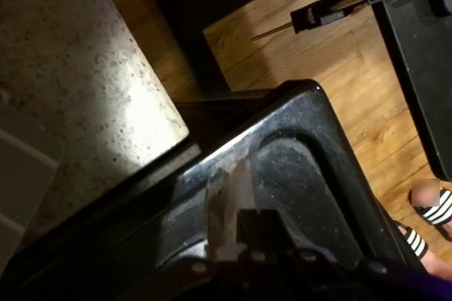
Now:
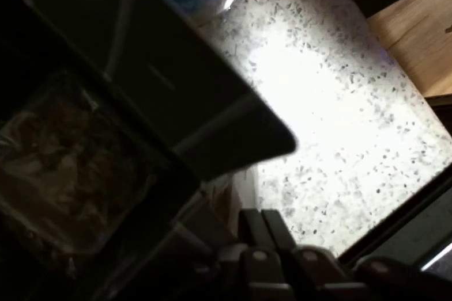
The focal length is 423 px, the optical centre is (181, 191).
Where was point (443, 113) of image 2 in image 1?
[212, 105]
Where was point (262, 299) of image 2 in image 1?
on the gripper
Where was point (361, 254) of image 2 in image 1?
[92, 208]
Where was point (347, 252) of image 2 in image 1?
[84, 206]
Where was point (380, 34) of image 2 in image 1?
[248, 37]
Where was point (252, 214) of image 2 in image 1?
on the gripper
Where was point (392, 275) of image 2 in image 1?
on the gripper
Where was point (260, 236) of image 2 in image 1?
on the gripper
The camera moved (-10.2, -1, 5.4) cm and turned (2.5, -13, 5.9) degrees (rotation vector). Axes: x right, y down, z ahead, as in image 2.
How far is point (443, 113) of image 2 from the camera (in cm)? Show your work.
In image 1: (212, 105)
Lens distortion: small
Without the rotation = (212, 105) rotated by (-2.5, 13, -5.9) degrees = (302, 113)
Shift in x = 302 - 443 = -141 px
Pixels from centre = 302 - 181 = 121 px
Depth = (focal length * move right - pixels from centre * move ahead) / shift = (423 * (-10.2) - 121 * 5.4) / (-141) = (-4314.6 - 653.4) / (-141) = -4968 / (-141) = 35.2 cm
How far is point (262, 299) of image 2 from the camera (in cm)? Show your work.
In image 1: it moves with the camera, so can't triangulate
Estimated depth: about 9.8 cm
